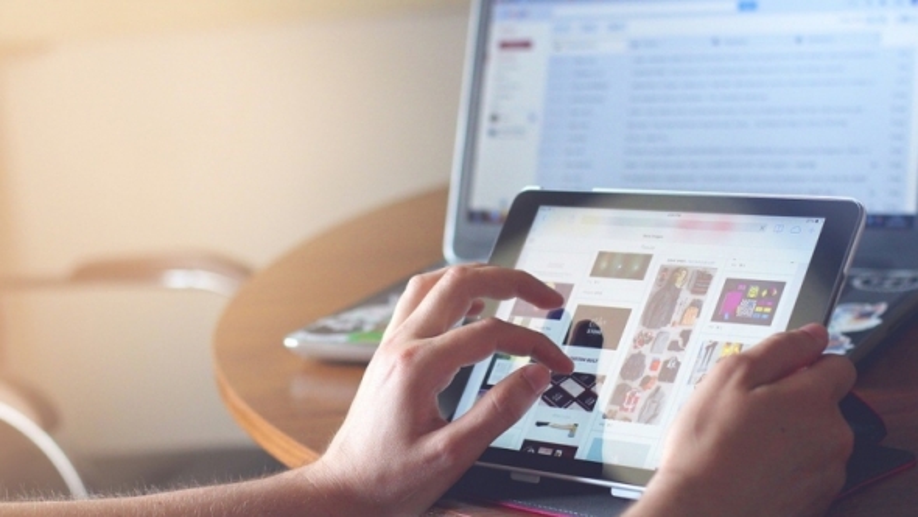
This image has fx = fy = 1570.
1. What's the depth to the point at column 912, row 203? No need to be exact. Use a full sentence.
Looking through the camera, the point at column 912, row 203 is about 99 cm away.
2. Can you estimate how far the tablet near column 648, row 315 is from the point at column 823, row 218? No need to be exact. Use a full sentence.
The 3D distance between the point at column 823, row 218 and the tablet near column 648, row 315 comes to 10 cm.
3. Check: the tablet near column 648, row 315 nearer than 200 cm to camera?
Yes
